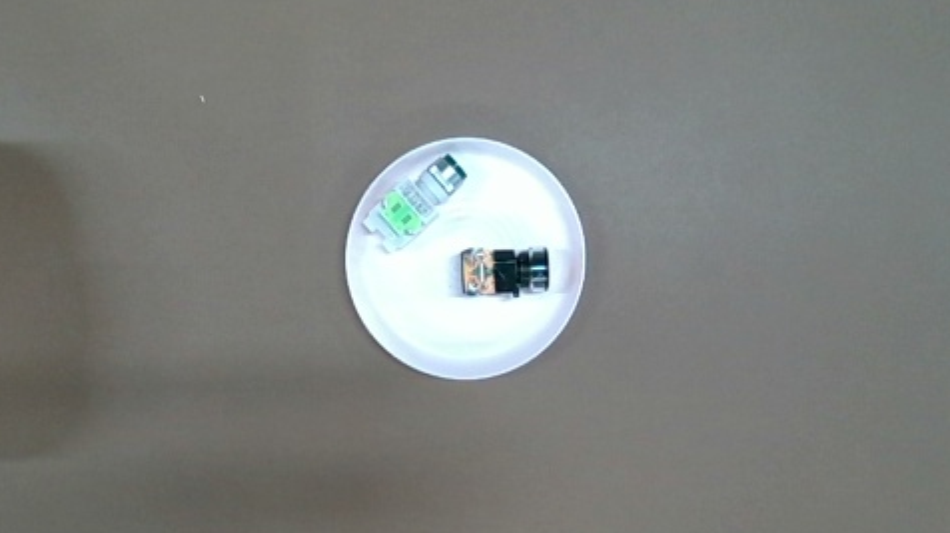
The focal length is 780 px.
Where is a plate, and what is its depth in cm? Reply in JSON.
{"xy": [474, 336], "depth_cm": 61.7}
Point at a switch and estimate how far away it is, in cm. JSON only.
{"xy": [503, 272], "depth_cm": 58.9}
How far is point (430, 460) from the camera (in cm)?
63.3
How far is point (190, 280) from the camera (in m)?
0.62
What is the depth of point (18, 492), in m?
0.65
